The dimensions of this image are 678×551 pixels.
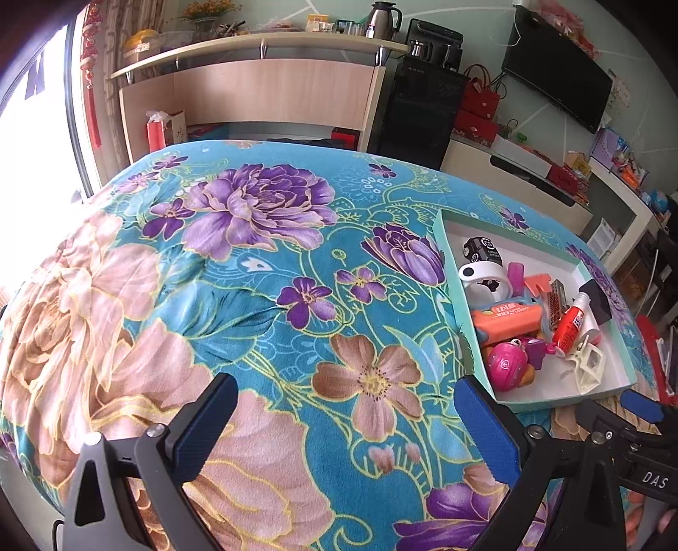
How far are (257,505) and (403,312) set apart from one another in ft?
0.585

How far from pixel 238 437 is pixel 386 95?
156.7 cm

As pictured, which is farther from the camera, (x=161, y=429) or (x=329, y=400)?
(x=329, y=400)

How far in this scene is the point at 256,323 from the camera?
0.596 ft

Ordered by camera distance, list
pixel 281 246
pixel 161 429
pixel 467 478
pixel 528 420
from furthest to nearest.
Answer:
pixel 281 246, pixel 528 420, pixel 467 478, pixel 161 429

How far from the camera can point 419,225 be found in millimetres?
304

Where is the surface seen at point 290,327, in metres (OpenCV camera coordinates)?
(-0.038, 0.020, 0.184)

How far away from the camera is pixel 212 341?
16.6cm

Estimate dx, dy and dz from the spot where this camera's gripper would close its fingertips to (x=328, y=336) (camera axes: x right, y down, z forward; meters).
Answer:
(-0.011, -0.008, 0.055)

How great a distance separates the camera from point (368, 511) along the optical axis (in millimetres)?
113

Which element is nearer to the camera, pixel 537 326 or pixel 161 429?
pixel 161 429

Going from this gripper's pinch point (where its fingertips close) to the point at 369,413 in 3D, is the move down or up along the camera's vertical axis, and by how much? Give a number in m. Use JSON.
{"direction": "down", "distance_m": 0.038}

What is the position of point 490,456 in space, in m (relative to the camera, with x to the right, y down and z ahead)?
(0.052, 0.055, 0.068)

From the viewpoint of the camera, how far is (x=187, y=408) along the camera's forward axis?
0.075 meters

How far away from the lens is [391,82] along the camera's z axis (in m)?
1.041

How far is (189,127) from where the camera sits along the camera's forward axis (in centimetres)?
112.4

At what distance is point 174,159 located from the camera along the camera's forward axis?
13.46 inches

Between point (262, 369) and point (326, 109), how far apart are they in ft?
4.790

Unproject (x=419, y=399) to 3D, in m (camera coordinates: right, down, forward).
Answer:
(0.052, 0.069, 0.164)

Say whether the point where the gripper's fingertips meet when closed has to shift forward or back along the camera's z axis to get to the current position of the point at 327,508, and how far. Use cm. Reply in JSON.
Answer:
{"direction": "back", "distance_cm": 1.8}

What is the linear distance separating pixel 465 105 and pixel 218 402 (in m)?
1.666

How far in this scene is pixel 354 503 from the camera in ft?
0.381

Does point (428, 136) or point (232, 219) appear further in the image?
point (428, 136)

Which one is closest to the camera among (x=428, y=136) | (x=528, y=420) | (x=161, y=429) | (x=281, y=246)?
(x=161, y=429)

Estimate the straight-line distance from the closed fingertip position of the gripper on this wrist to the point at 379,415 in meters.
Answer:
0.052

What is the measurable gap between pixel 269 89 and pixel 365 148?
0.736 m

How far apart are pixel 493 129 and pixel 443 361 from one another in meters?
1.605
